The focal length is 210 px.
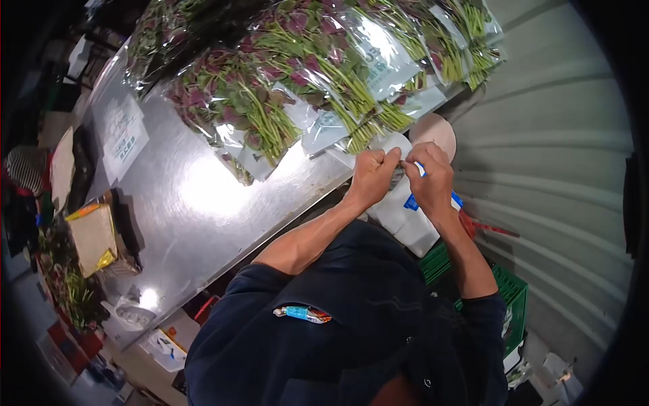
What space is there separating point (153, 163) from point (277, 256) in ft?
1.819

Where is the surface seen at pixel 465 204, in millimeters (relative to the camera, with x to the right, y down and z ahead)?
(1087, -10, 1281)

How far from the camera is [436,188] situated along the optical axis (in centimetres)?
27.3

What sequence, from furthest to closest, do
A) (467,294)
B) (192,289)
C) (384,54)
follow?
(192,289)
(384,54)
(467,294)

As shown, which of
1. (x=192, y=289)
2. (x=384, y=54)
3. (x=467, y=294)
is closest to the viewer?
(x=467, y=294)

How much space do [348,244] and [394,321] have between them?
0.684ft

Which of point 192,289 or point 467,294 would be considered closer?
point 467,294

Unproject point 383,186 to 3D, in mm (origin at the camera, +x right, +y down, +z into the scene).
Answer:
(95, -29, 301)

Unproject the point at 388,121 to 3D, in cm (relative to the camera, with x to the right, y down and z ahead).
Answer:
(17.3, -21.3, 47.9)

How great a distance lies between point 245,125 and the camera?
0.447 meters

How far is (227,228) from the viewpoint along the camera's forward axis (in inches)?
21.32

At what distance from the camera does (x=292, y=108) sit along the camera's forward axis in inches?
18.47

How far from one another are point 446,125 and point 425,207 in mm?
812

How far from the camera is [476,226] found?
3.799ft

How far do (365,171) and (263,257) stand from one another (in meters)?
0.215

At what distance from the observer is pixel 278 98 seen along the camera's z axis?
17.93 inches

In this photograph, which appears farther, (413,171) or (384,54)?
(384,54)

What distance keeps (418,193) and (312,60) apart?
0.345m

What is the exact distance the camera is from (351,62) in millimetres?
379

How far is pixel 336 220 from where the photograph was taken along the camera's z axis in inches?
12.42

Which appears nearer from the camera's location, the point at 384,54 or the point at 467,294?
the point at 467,294

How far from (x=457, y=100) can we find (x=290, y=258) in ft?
3.197

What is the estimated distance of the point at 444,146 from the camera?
0.878m
